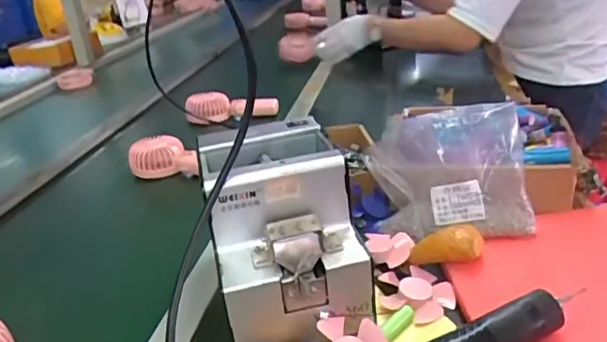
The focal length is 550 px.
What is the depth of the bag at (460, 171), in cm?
60.9
